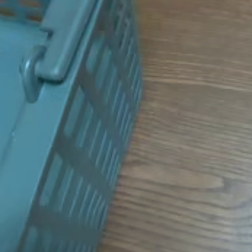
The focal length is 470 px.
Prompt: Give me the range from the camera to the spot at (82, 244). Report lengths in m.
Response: Depth: 0.328 m.

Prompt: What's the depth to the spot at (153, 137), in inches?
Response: I'd estimate 17.8 in.

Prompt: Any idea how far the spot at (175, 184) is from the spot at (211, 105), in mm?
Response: Somewhere around 84 mm.

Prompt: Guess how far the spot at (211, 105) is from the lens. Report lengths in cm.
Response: Approximately 45.1 cm.

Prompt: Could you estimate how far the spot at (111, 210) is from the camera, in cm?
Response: Depth: 43.7 cm.

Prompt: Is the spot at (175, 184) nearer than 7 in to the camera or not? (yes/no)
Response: No.

